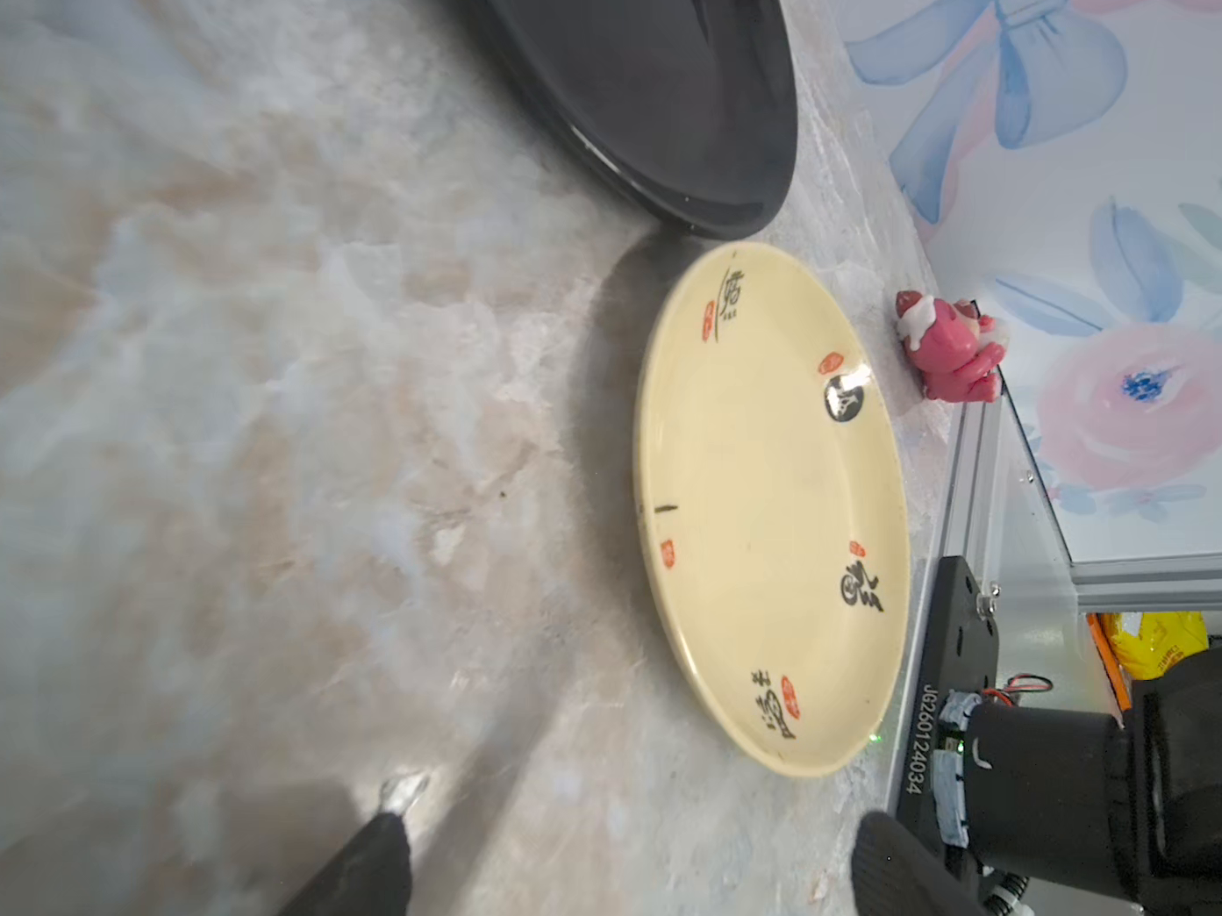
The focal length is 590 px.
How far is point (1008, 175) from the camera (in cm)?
36.5
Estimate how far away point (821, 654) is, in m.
0.208
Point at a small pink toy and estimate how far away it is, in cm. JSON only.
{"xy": [949, 347], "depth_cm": 29.3}
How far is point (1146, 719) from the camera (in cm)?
21.6
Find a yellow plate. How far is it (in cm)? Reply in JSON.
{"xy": [767, 511], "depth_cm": 20.3}
